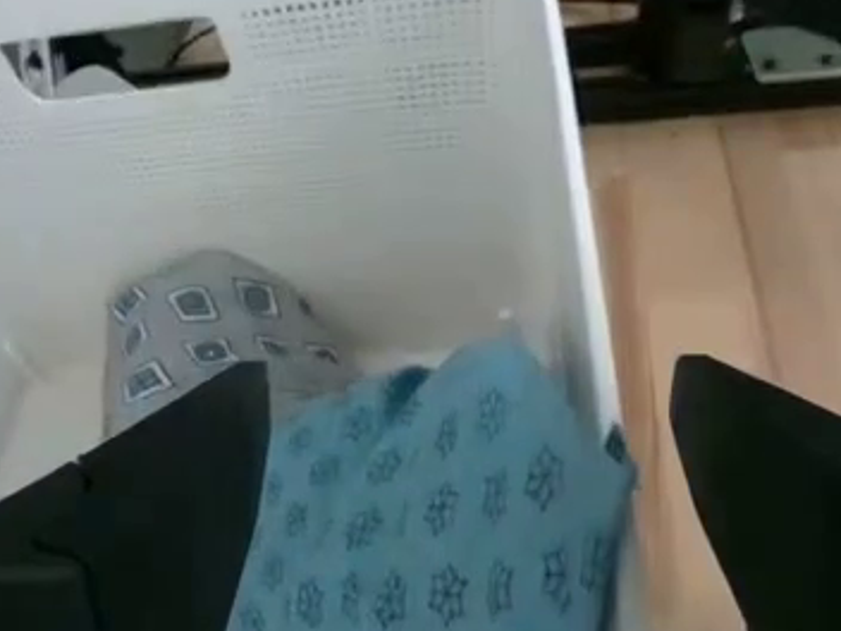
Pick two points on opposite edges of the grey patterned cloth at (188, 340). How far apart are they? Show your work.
Actual size ≈ 9.0 cm
Endpoints: (109, 349), (322, 325)
Apparent size = √((322 − 109)² + (349 − 325)²) = 214 px
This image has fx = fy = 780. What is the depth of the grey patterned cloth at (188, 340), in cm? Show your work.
Depth = focal length × actual size ÷ apparent size = 780 × 9.0 ÷ 214 = 32.8 cm
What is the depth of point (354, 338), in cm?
37.2
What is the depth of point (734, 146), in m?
0.443
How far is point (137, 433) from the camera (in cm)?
8.1
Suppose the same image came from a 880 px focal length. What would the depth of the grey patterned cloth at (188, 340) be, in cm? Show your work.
Depth = focal length × actual size ÷ apparent size = 880 × 9.0 ÷ 214 = 37.0 cm
